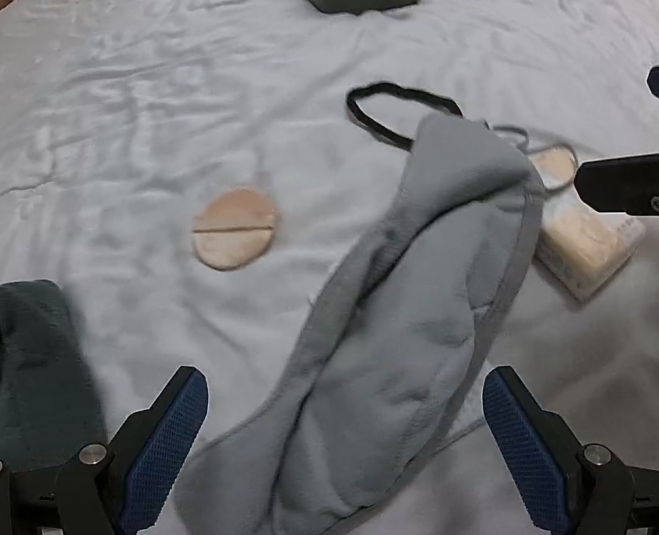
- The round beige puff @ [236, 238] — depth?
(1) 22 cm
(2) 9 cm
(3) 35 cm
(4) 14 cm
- 1
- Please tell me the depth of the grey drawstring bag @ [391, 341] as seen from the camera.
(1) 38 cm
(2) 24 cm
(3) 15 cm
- 3
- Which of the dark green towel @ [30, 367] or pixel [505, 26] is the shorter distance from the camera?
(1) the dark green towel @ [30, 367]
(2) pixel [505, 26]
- 1
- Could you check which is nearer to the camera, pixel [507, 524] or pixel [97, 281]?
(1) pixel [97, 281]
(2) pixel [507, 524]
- 2
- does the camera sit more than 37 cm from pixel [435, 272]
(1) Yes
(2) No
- 2
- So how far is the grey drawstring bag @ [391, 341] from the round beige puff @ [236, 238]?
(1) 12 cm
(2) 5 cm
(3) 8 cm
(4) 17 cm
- 1
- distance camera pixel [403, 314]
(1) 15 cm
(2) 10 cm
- 1
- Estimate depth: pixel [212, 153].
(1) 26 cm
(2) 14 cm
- 1
